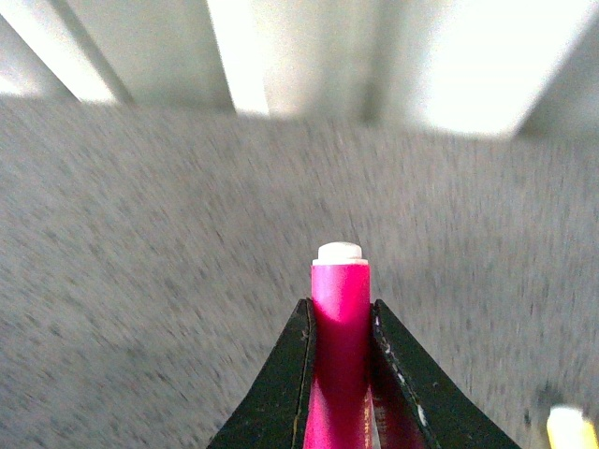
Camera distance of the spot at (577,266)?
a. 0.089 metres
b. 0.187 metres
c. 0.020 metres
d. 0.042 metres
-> b.
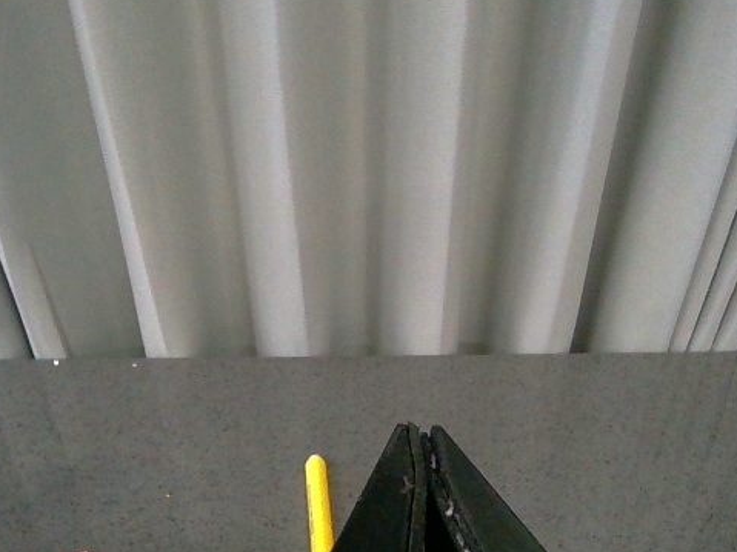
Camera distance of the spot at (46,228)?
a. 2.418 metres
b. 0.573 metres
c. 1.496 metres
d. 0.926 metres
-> b.
